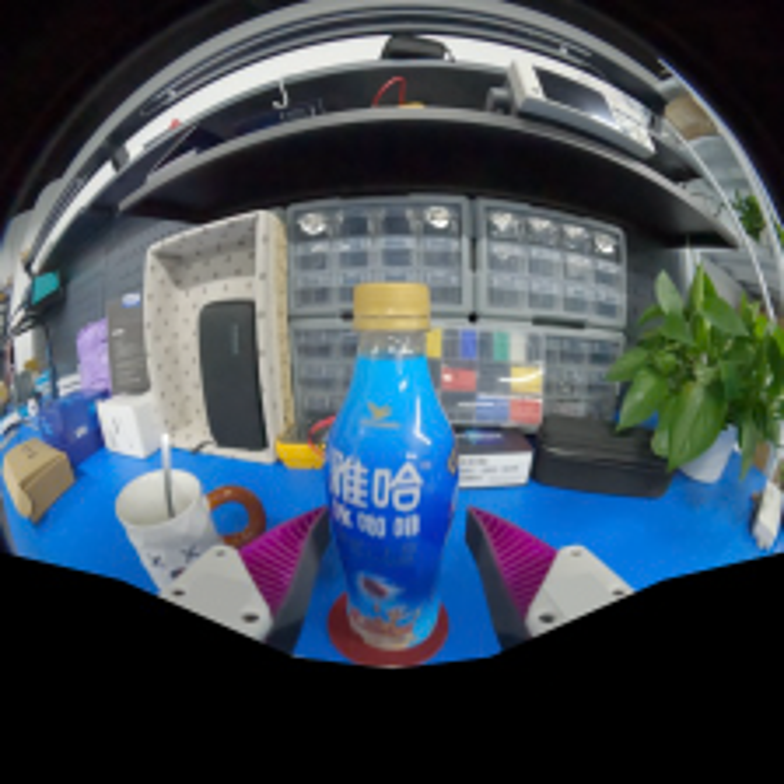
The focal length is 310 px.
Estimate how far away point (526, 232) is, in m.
0.390
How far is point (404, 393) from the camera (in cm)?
11.3
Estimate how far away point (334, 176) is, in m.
0.428
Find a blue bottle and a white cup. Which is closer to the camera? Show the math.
Blue bottle: pixel (390, 449), depth ≈ 10.9 cm
White cup: pixel (166, 544), depth ≈ 13.6 cm
Depths: 10.9 < 13.6
Closer to the camera: blue bottle
